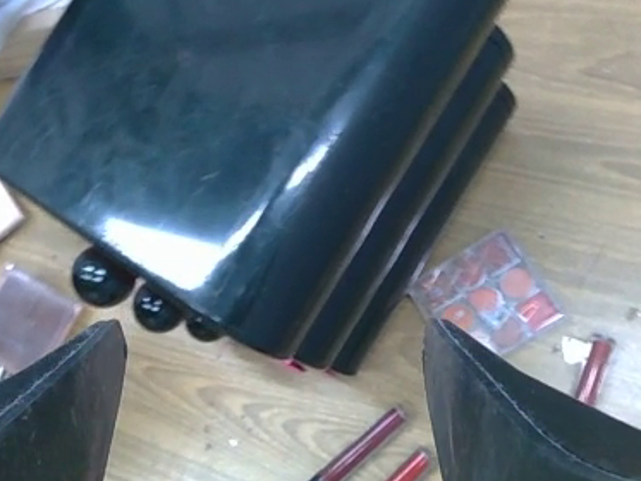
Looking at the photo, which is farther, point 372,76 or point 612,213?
point 612,213

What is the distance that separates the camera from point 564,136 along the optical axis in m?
0.42

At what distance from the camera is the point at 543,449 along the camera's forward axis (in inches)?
3.06

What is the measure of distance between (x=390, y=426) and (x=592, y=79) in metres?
0.25

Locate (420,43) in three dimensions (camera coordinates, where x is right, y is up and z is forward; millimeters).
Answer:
(40, 79, 274)

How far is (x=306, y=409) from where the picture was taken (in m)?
0.43

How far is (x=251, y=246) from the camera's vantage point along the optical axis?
0.870 ft

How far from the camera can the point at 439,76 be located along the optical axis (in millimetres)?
283

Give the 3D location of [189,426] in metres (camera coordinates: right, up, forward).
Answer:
(-0.088, -0.125, 0.448)

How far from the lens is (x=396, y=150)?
0.28 metres

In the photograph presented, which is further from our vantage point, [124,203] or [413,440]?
[413,440]

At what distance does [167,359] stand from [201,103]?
0.770 ft

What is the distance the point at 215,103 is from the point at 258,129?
0.02 m

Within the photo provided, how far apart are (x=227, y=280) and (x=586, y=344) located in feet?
0.76

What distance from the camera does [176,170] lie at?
0.921ft

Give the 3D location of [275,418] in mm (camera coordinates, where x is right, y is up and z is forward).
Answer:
(-29, -114, 432)

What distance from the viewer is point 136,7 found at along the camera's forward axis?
0.31 metres

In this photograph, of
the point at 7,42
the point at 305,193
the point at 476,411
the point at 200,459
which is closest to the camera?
the point at 476,411

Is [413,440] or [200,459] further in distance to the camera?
[200,459]

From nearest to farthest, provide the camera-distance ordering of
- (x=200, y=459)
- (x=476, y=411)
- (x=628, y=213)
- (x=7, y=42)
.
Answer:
(x=476, y=411)
(x=628, y=213)
(x=200, y=459)
(x=7, y=42)

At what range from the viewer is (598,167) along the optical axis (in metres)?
0.41

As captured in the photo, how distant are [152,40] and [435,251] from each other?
21.8cm

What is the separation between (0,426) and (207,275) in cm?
17.8
